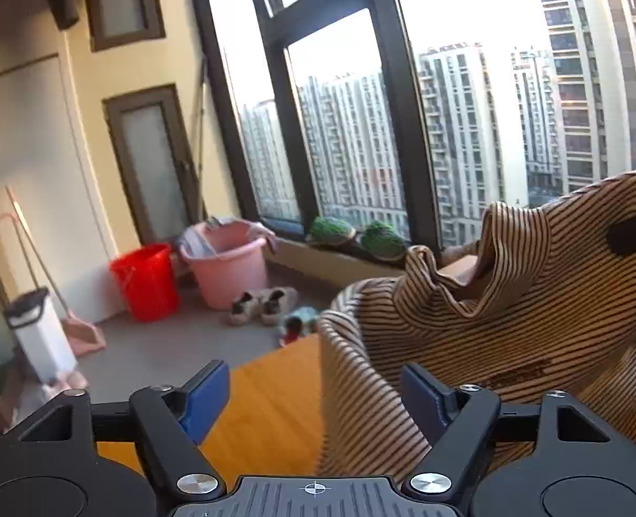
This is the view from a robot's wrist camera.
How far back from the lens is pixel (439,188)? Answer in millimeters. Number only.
1223
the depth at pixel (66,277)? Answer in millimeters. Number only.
1827
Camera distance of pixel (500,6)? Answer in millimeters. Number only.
840
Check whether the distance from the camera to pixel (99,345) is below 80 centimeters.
no
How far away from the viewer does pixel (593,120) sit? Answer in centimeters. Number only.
77.9
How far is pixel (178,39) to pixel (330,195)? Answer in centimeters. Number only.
136.6
